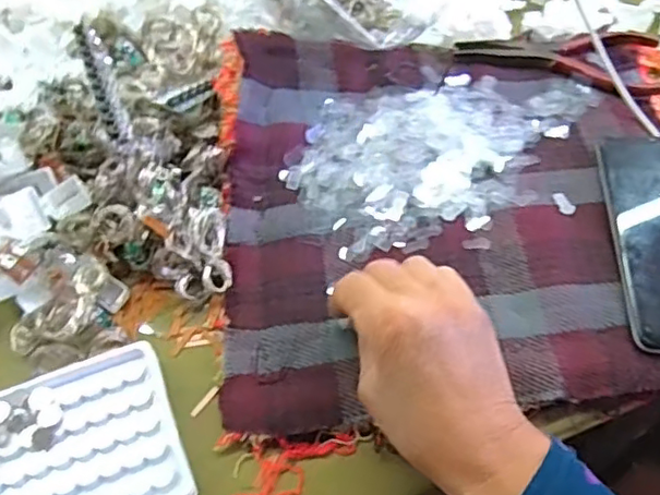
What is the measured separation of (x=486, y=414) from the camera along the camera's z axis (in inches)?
11.66

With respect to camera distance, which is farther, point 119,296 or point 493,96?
point 493,96

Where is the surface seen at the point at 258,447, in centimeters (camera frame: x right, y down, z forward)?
(-3.9, 10.9, 35.6)

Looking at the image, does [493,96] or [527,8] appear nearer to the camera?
[493,96]

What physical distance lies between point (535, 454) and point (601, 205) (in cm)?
19.7

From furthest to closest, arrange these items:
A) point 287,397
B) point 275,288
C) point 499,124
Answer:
point 499,124
point 275,288
point 287,397

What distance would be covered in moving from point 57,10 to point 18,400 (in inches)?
12.89

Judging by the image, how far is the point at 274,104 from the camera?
46.4 centimetres

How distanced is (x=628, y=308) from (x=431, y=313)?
0.147 meters

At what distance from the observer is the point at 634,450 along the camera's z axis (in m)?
0.969

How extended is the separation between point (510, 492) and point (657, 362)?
13.6 cm

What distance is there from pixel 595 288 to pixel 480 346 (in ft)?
0.391

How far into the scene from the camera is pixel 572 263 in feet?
1.324

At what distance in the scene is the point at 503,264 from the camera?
40.5 centimetres

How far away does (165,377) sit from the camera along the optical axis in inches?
15.47

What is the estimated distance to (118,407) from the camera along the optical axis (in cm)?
35.9

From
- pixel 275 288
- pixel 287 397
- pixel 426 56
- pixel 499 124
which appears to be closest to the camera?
pixel 287 397

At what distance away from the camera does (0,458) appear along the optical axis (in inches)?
13.43

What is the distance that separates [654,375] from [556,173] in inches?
5.85

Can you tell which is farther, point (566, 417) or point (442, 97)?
point (442, 97)

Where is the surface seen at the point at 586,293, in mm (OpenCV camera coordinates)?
(154, 28, 391)

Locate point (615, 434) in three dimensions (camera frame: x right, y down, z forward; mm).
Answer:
(436, 285, 980)

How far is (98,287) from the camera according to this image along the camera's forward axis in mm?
406
